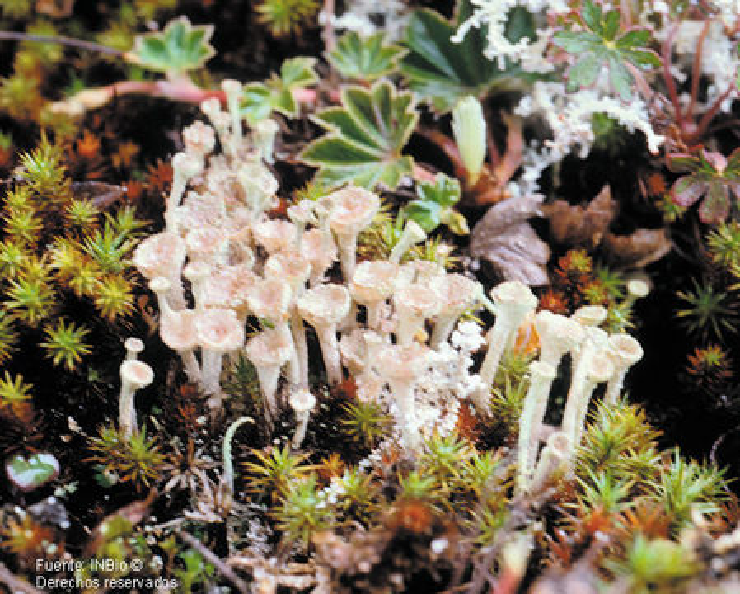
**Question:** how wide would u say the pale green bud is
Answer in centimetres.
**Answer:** That'd be about 0.4 cm.

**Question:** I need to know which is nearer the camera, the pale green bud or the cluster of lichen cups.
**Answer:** The cluster of lichen cups.

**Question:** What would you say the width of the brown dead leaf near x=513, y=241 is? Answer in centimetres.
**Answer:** Maybe 1.2 cm.

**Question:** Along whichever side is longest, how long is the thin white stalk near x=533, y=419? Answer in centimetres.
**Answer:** Around 1.4 cm long.

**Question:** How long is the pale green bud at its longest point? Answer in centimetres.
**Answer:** around 1.2 cm

